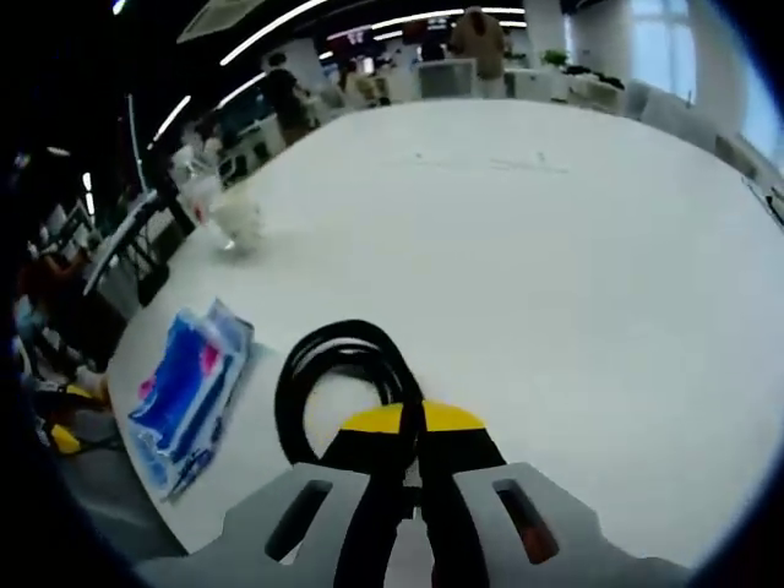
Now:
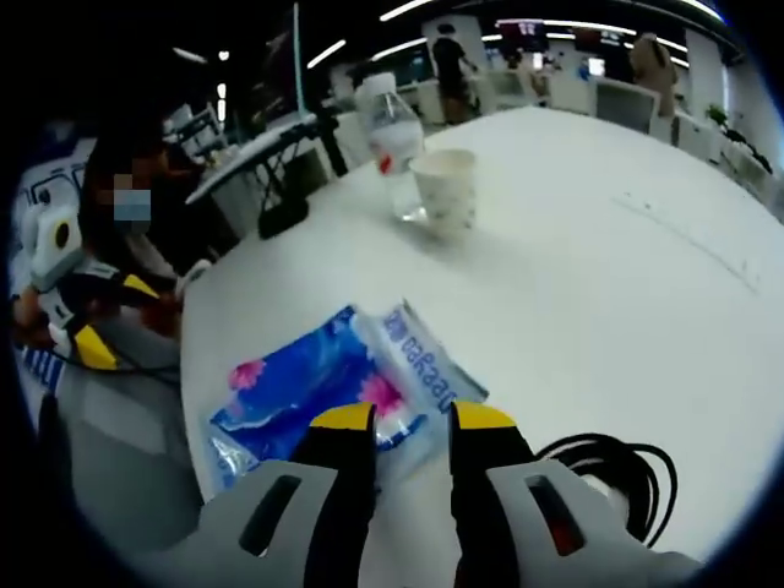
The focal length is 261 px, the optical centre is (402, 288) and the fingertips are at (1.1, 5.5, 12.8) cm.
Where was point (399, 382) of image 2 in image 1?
[214, 343]
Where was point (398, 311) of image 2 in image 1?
[213, 305]
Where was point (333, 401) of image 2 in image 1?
[185, 370]
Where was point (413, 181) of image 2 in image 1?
[213, 219]
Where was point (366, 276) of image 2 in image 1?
[203, 299]
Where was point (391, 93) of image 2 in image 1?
[191, 161]
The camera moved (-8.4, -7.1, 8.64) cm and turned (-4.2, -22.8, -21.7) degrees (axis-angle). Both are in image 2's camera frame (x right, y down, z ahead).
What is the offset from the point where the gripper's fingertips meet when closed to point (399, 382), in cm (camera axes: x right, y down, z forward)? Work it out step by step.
Same point in image 1: (214, 343)
Lens distortion: noticeable, but triangulation still works here
Corrected for the turn = (214, 343) rotated by (4.2, 22.8, 21.7) degrees = (338, 273)
Parallax in y = 273 - 382 = -109 px
Pixels from centre = 273 - 288 = -15 px
Depth = (focal length × move down - pixels from centre × move ahead) / parallax = (261 × (-7.1) - (-15) × 8.64) / (-109) = (-1853.1 - (-129.6)) / (-109) = -1723.5 / (-109) = 15.8 cm
Right of the camera ≈ -0.2 cm
Down from the camera ≈ 6.0 cm
From the fingertips = (right, down, depth) - fingertips = (-0.2, 6.0, 15.8) - (1.1, 5.5, 12.8) = (-1.3, 0.5, 3.0) cm
Would closing now pinch that exact spot? no
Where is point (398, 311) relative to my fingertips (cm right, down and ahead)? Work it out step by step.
Same point in image 1: (213, 305)
Lens distortion: too large to triangulate
Depth by eye ≈ 18.6 cm
Right of the camera = (x - centre x) × depth / focal length = (398 - 402) × 18.6 / 261 = -0.3 cm
Down from the camera = (y - centre y) × depth / focal length = (311 - 288) × 18.6 / 261 = 1.6 cm
From the fingertips = (right, down, depth) - fingertips = (-0.3, 1.6, 18.6) - (1.1, 5.5, 12.8) = (-1.4, -3.9, 5.8) cm
Would closing now pinch that exact spot? no
